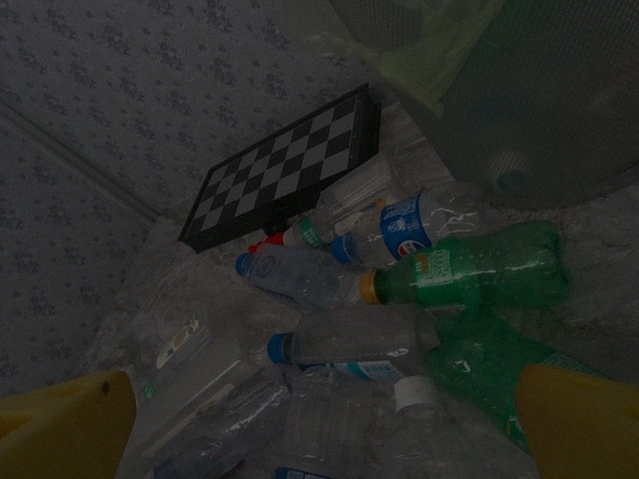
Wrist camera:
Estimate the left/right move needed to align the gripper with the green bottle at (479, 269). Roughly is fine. Compared with the fingertips, the green bottle at (479, 269) sits off to the side by 111 mm to the right.
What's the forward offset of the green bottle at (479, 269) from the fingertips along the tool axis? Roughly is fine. Only counting the approach direction, the green bottle at (479, 269) is forward of the fingertip plane by 167 mm.
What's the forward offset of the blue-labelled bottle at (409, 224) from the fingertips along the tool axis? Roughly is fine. Depth-wise, along the approach, the blue-labelled bottle at (409, 224) lies in front of the fingers by 245 mm.
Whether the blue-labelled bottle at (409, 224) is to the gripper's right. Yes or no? Yes.
